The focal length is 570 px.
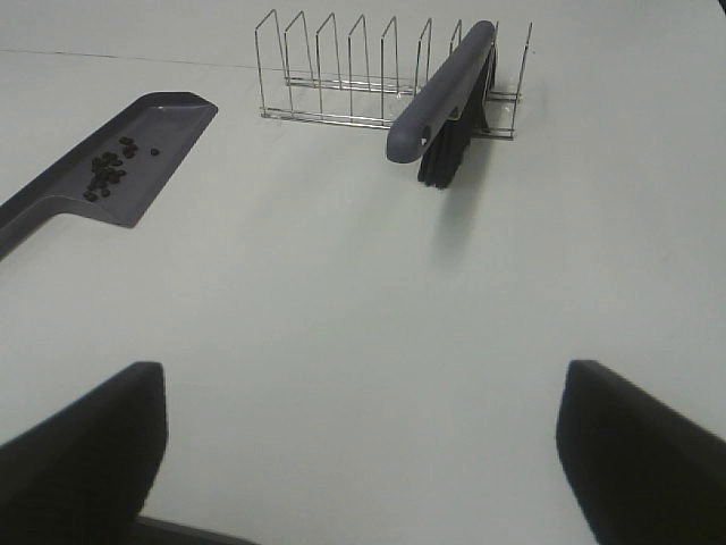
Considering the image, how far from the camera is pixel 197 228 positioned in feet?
1.820

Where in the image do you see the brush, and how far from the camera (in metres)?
(437, 95), 0.463 metres

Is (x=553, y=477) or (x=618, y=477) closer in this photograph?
(x=618, y=477)

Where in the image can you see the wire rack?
[330, 68]

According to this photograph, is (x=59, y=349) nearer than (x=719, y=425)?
No

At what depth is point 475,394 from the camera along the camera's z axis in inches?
16.41

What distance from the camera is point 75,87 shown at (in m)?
0.760

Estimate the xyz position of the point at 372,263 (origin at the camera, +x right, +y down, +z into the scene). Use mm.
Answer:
(8, 10, 514)

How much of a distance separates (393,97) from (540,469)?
48.9 cm

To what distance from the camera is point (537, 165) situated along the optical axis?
60.8 cm

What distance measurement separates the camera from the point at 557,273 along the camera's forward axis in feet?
1.633

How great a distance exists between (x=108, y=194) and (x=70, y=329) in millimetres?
176

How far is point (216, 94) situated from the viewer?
28.94 inches

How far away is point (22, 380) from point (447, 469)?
12.86 inches

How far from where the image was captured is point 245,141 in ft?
2.159

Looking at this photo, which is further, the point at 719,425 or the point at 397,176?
the point at 397,176

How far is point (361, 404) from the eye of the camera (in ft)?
1.359

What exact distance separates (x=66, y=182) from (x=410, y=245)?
37.7 centimetres

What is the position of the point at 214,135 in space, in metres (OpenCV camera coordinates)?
(-0.174, -0.138, 0.670)
